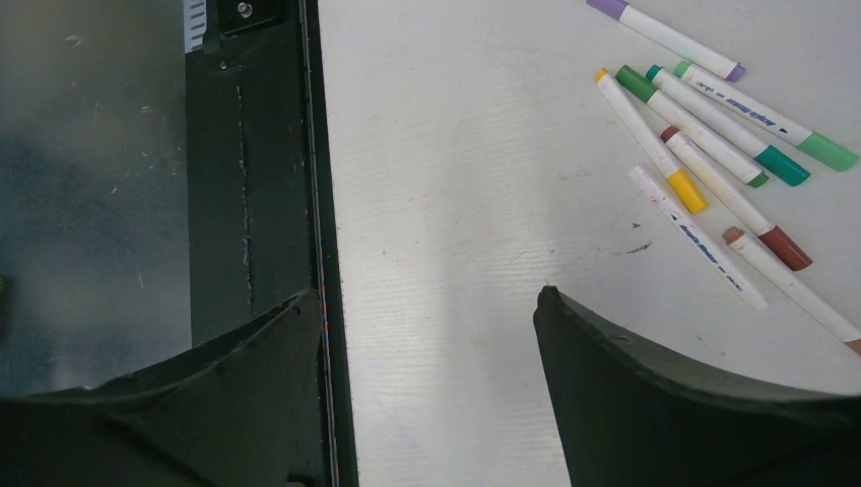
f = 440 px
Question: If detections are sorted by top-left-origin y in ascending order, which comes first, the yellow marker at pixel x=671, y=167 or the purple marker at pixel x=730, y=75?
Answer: the purple marker

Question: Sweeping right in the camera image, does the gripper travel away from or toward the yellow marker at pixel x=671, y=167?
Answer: toward

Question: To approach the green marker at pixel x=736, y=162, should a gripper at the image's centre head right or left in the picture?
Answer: right

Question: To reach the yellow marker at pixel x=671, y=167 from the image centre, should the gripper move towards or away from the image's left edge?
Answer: away from

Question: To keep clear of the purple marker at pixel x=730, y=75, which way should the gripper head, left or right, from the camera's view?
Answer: left

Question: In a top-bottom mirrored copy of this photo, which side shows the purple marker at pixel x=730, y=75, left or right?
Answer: right

